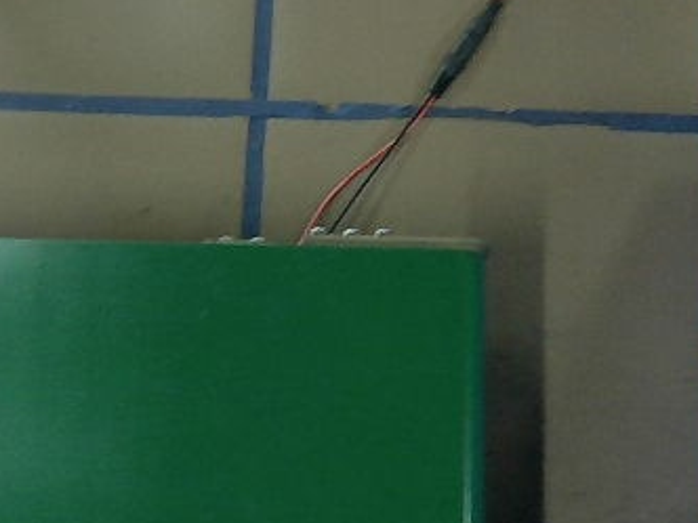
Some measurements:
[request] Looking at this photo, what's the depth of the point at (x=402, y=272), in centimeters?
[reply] 42.9cm.
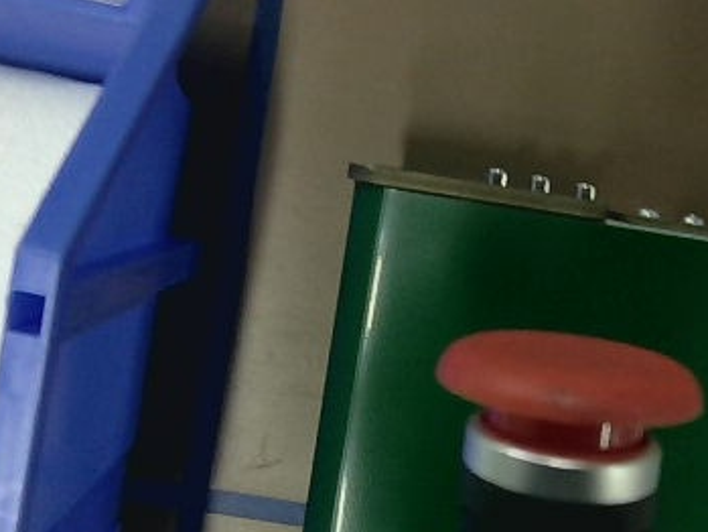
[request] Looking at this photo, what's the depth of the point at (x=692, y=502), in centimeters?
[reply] 28.8cm.
